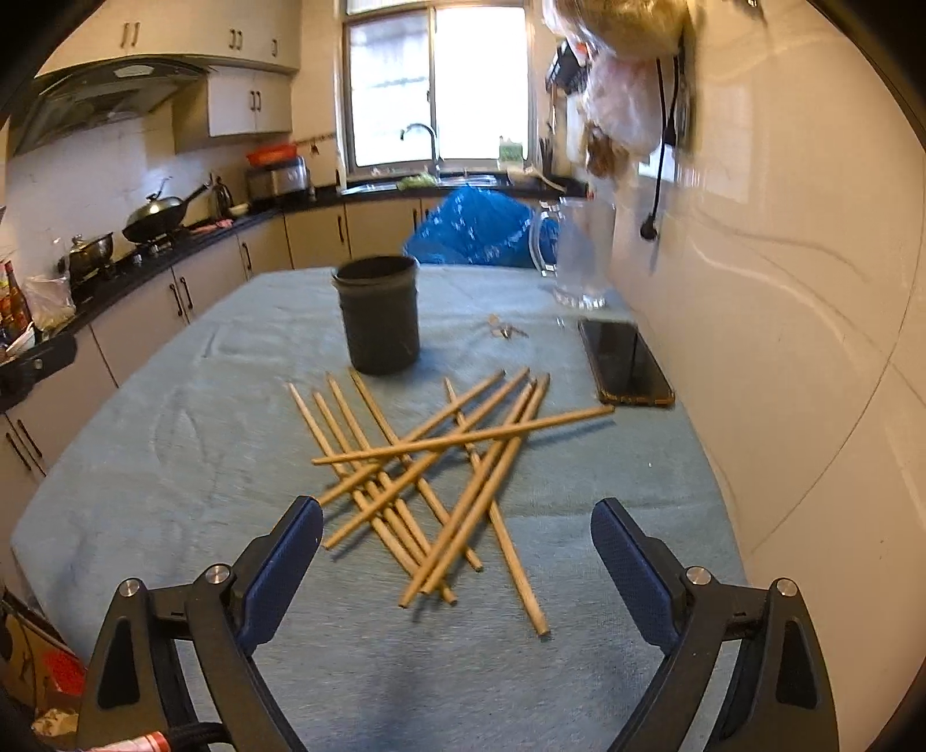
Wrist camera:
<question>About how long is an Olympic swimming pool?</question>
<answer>An Olympic swimming pool is 50 metres long.</answer>
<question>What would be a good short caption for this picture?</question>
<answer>Scattered wooden sticks in a kitchen</answer>
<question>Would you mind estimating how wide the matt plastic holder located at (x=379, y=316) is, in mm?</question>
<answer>72 mm wide.</answer>
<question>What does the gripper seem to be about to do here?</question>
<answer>Probably gather up the sticks</answer>
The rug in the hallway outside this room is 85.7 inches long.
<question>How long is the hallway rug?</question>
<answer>The hallway rug is 85.7 inches long.</answer>
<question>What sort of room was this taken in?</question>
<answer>It was taken in a kitchen with pale cabinets and a dark countertop.</answer>
